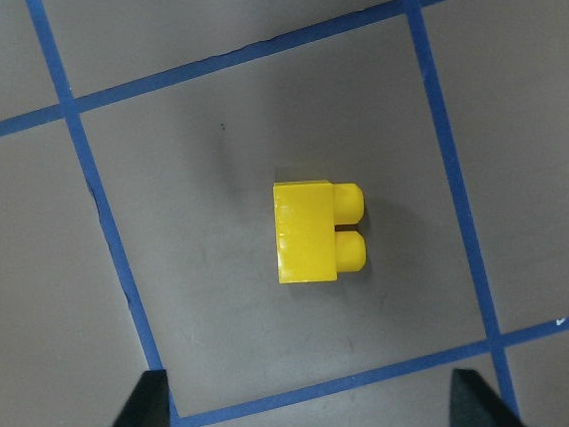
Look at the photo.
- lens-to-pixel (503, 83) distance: 0.309 m.
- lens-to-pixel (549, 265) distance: 0.326 m.
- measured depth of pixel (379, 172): 0.317 m.
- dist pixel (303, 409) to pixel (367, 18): 0.278 m.
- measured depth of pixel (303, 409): 0.343 m.
